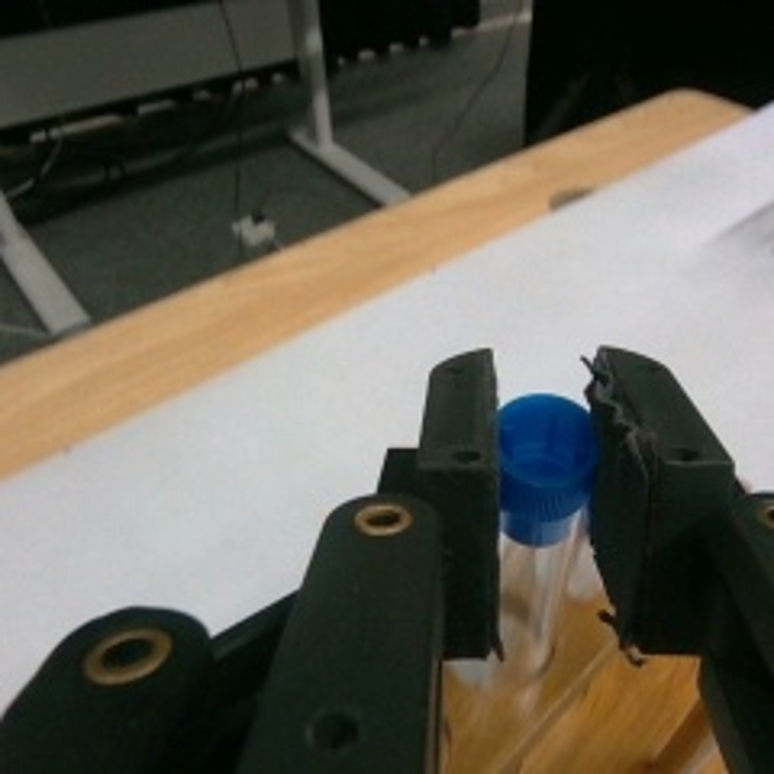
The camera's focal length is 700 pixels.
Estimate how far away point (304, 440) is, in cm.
29.5
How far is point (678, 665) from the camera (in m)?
0.215
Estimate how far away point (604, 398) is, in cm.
9.3
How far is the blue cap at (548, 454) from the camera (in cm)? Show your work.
Real size ≈ 2.0 cm
Endpoints: (548, 395), (548, 543)
Size in pixels = 543 − 395 = 148 px
Depth = focal length × real size ÷ size in pixels = 700 × 2.0 ÷ 148 = 9.5 cm
